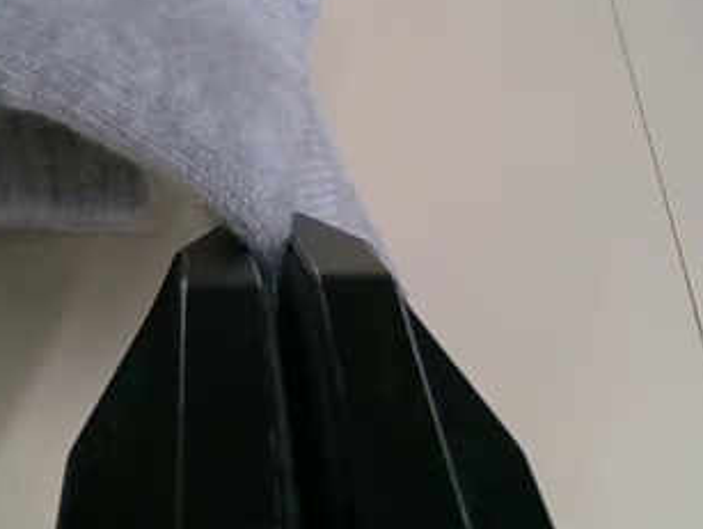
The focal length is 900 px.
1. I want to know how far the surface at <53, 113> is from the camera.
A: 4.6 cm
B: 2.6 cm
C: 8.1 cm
C: 8.1 cm
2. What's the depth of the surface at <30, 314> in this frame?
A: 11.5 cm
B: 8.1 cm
A: 11.5 cm
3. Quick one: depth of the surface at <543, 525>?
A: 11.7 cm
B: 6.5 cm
B: 6.5 cm
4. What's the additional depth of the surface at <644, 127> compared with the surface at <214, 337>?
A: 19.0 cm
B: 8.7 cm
A: 19.0 cm
